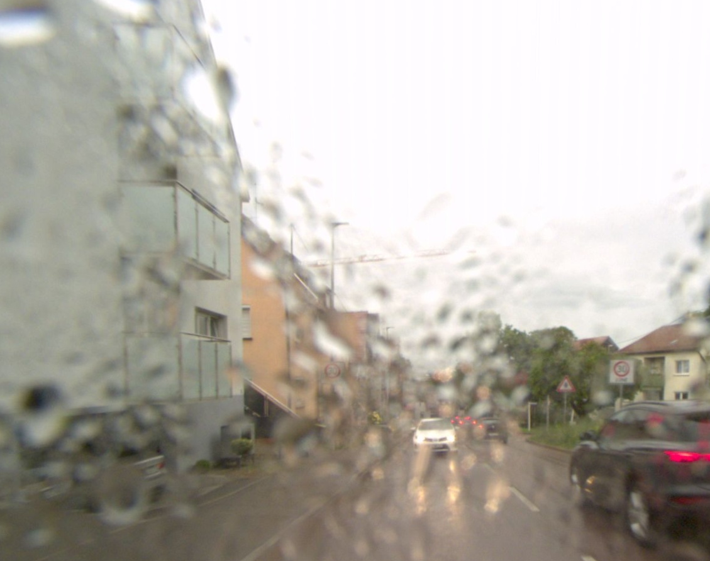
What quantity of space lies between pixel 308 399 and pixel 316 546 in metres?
20.2

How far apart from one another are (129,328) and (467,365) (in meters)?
58.5

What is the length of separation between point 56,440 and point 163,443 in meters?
2.70

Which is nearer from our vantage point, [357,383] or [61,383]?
[61,383]

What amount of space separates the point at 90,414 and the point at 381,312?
53.8 metres

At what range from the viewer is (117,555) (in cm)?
639

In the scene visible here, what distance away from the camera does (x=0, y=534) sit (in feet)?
22.8

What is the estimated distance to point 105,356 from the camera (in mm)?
10844

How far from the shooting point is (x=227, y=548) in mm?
6707

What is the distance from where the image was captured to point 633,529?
5.61 m

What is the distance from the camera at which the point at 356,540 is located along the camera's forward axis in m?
7.20

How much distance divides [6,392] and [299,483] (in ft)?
21.1

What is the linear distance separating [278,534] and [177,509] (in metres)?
4.42

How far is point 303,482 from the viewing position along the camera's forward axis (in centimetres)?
1324

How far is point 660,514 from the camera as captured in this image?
4.96m

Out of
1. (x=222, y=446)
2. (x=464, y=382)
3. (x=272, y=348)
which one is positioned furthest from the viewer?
(x=464, y=382)

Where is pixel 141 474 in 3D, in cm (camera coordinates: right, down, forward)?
(-418, 385, 1142)

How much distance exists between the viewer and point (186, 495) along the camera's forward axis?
42.5 ft

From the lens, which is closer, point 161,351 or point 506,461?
point 161,351

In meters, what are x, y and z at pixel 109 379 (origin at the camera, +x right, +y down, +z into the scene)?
(-4.32, 1.85, 10.83)

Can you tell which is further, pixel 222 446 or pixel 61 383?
pixel 222 446

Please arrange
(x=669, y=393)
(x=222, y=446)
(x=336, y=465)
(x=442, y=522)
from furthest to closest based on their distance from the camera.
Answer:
(x=669, y=393) > (x=336, y=465) > (x=222, y=446) > (x=442, y=522)

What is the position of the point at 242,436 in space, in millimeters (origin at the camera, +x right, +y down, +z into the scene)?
(-2893, 4074, 14939)
